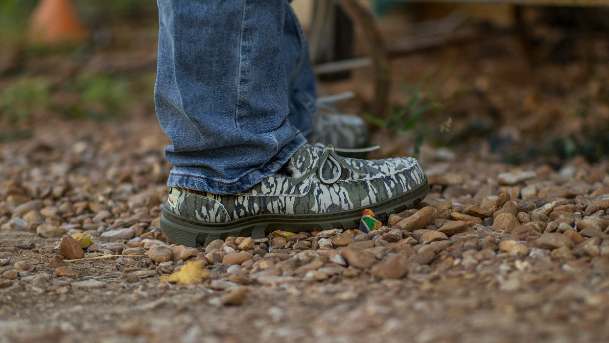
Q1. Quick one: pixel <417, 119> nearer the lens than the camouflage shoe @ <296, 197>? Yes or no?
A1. no

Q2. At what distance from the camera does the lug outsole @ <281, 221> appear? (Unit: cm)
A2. 96.6 cm or so.

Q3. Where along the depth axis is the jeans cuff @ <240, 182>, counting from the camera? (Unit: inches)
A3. 36.9 in, roughly.

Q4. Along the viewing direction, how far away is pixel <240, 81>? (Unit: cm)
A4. The camera is 88.9 cm from pixel <240, 81>.

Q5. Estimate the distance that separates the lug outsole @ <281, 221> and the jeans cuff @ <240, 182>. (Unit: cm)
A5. ~6.8 cm

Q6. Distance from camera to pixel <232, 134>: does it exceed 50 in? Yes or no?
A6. no

